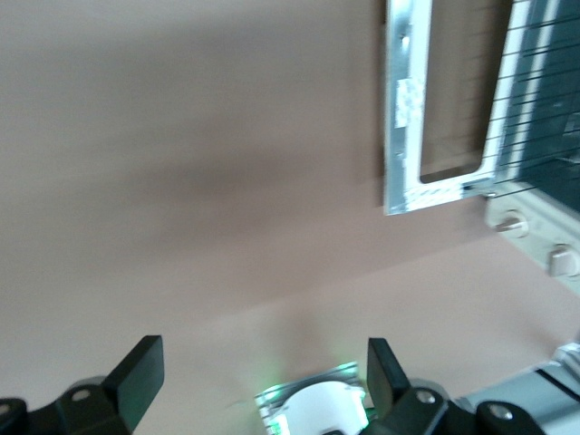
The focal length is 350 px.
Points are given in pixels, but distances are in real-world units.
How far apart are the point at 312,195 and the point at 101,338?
34.4 cm

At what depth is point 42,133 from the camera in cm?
32.3

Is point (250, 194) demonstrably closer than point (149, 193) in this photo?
No

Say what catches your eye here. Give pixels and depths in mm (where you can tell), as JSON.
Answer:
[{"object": "door", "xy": [404, 118], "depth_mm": 372}, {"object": "wire rack", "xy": [544, 101]}]

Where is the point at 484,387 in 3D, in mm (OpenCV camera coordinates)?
(474, 422, 862)

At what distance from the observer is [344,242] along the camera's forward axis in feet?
1.60

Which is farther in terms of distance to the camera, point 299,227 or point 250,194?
point 299,227

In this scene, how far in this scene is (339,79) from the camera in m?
0.37

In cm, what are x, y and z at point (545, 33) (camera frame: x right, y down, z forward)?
(25.6, -18.9, 35.3)

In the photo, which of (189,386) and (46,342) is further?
(189,386)

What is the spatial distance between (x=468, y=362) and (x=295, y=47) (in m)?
0.76

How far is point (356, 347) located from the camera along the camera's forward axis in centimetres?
63.0

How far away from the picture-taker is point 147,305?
0.46 meters

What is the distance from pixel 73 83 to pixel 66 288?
9.57 inches

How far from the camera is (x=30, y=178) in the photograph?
34.0 centimetres

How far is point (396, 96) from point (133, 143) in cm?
27.1

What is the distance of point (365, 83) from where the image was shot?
0.38 metres

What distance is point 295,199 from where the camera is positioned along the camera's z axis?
0.43 m
